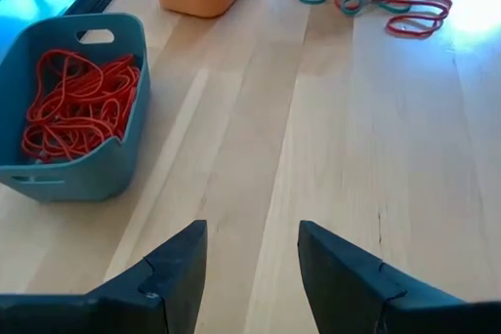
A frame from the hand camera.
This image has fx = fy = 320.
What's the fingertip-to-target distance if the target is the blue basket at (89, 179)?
0.135 meters
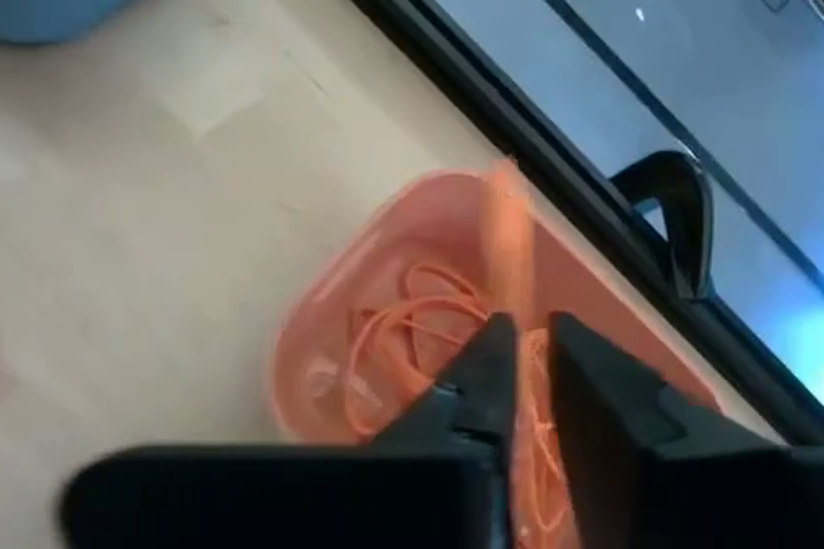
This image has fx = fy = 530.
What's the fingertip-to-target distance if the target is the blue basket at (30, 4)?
0.190 meters
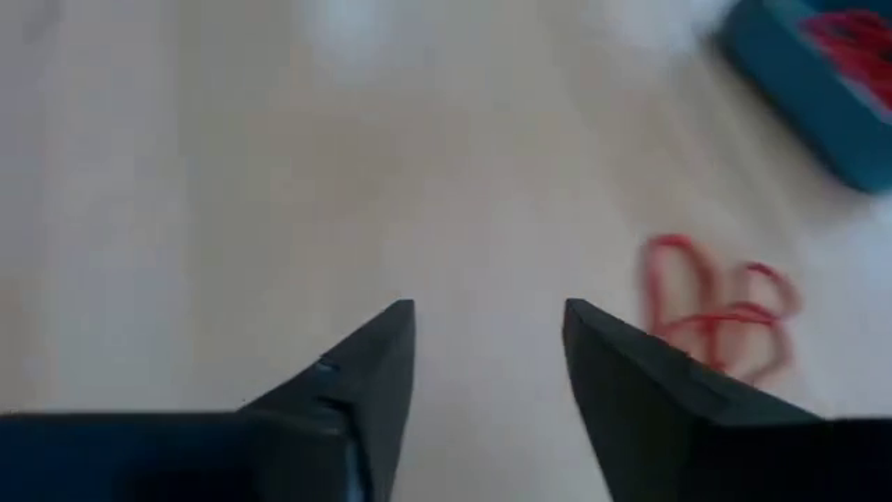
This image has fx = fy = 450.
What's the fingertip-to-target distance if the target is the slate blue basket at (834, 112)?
0.251 meters
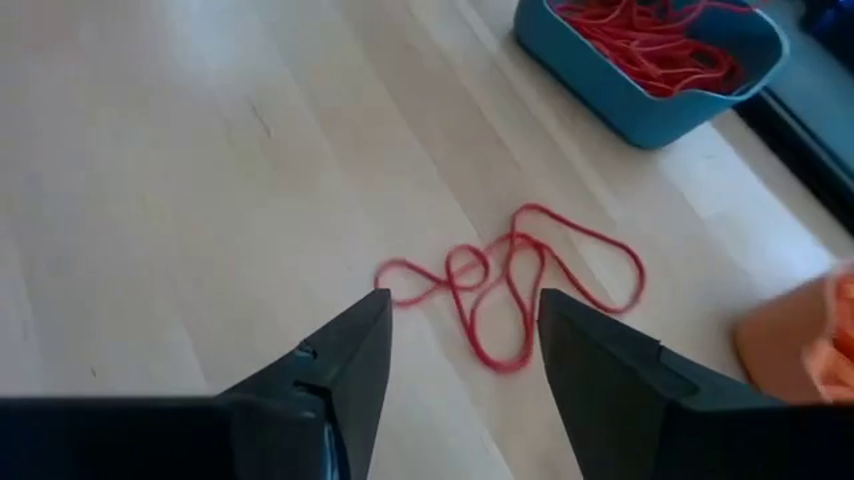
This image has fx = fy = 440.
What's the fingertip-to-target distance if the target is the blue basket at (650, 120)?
0.212 meters
